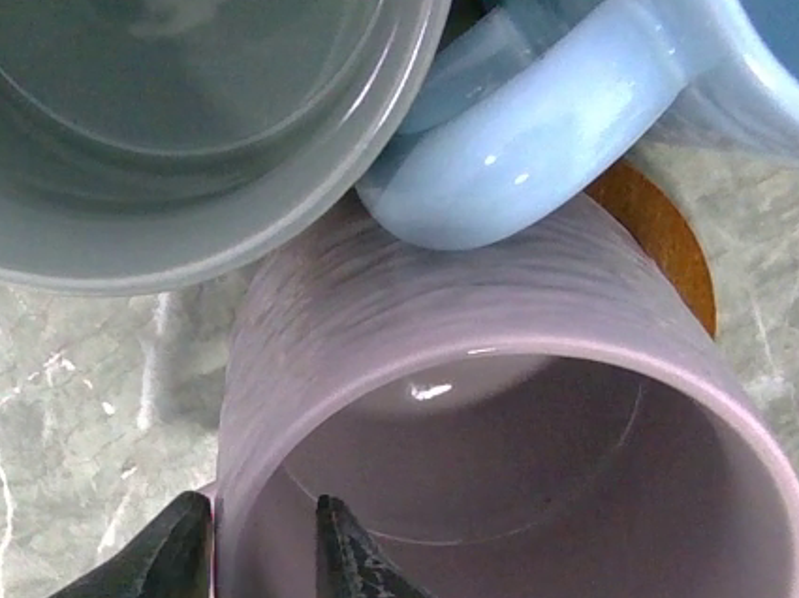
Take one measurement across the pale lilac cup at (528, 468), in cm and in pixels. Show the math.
Actual size ≈ 8.3 cm
Endpoints: (219, 473), (788, 464)
Apparent size = √((788 − 219)² + (473 − 464)²) = 569 px
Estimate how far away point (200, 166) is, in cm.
18.2
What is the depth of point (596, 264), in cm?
12.9
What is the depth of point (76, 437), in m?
0.228
